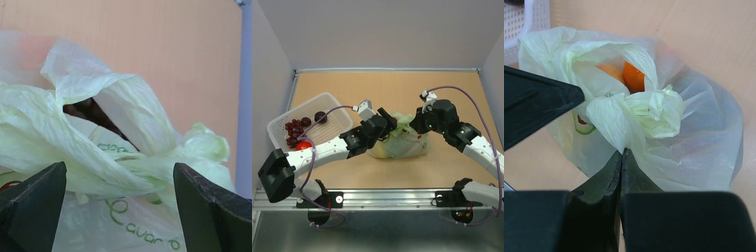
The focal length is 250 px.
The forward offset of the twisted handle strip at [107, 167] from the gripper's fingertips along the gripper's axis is 0.012 m.
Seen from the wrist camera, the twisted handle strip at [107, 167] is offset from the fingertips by 0.009 m to the left.
